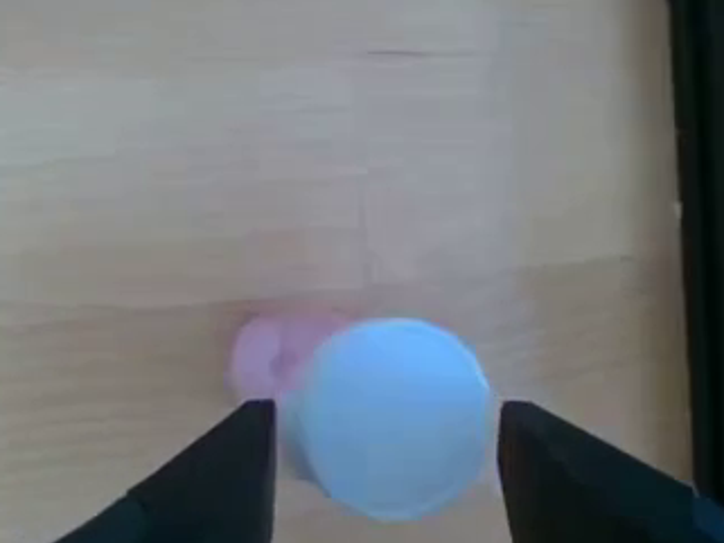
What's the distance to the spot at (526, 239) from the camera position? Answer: Close to 6.4 inches.
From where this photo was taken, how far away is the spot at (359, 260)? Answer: That's 6.1 inches.
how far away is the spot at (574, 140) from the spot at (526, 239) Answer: 1.0 inches
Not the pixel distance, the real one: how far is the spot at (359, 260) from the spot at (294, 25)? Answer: 2.0 inches
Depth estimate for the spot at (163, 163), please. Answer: 5.8 inches or so.
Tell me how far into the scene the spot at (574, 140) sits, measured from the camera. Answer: The depth is 6.4 inches.
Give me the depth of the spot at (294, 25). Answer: About 6.0 inches.
